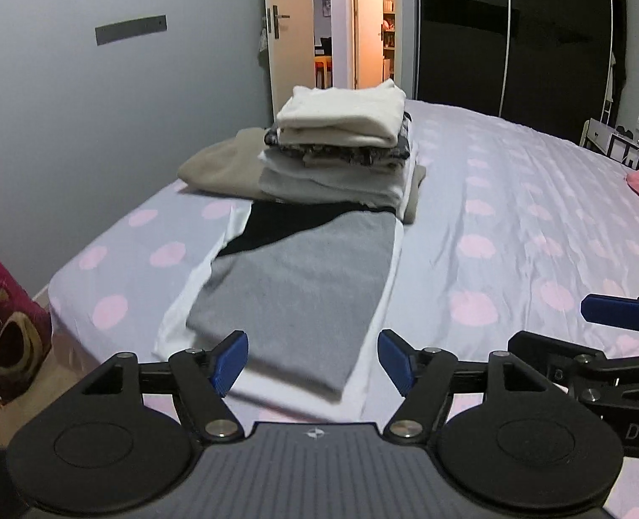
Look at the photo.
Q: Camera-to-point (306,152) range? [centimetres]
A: around 52.4 centimetres
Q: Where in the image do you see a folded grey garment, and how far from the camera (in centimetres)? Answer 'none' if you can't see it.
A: (296,283), 36.3 centimetres
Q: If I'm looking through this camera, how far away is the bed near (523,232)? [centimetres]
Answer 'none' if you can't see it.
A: around 55.6 centimetres
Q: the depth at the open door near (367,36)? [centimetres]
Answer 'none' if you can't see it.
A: around 353.1 centimetres
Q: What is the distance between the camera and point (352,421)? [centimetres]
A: around 28.9 centimetres
